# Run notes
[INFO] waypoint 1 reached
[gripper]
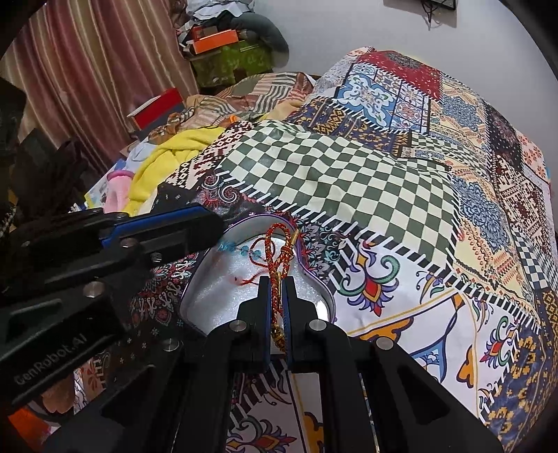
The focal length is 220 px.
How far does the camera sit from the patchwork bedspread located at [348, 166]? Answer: 19.5 cm
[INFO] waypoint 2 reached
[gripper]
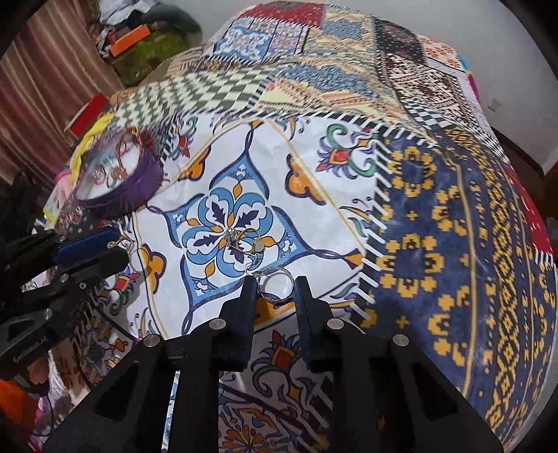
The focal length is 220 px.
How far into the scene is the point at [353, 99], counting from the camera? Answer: 17.5 cm
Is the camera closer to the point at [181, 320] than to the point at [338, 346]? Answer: no
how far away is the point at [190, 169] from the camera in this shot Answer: 17.0 cm
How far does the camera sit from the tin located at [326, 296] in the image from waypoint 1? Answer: 12.2 cm
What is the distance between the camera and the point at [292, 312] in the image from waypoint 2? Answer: 12.1 cm
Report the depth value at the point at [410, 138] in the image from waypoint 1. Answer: 30.3 cm
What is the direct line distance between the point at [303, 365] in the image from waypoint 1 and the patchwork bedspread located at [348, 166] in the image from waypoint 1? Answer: 18.2 cm
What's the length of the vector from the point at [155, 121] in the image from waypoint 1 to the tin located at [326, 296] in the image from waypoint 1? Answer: 109.1 cm
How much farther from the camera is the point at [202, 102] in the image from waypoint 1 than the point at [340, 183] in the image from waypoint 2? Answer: 58.7 cm
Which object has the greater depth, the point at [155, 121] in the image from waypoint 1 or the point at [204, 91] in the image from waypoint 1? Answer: the point at [204, 91] in the image from waypoint 1
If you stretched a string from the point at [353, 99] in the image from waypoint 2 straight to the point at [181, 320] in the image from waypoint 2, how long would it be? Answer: 24.2 cm
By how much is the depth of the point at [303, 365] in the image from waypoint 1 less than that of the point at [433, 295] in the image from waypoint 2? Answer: 2.2 cm
